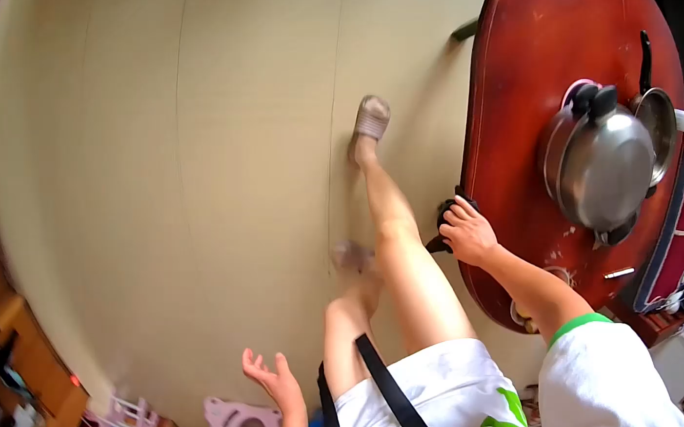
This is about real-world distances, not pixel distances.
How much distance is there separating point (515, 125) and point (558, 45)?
0.726 feet

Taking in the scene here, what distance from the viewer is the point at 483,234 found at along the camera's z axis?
52.0cm

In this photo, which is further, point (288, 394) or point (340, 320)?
point (340, 320)

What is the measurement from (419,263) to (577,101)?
420mm

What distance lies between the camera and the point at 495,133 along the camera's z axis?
50.3 centimetres

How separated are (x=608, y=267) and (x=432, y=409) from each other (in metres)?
0.741

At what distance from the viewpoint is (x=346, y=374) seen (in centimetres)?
54.9

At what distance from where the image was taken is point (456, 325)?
0.461 meters

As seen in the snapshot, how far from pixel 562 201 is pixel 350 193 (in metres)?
0.741

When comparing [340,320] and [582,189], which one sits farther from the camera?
[340,320]

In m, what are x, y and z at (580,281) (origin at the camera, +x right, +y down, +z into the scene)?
(0.690, 0.207, 0.658)

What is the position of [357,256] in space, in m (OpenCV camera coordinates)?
(0.055, 0.158, 1.110)

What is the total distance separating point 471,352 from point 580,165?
36.9 cm

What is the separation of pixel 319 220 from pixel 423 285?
67.2cm

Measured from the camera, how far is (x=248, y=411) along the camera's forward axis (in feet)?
4.962

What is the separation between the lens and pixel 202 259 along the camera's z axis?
1.293 metres

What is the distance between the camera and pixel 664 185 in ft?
1.613

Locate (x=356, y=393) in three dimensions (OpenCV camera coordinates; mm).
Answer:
(16, 329, 479)

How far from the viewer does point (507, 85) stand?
0.465 meters

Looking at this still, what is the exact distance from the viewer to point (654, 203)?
51.1 cm
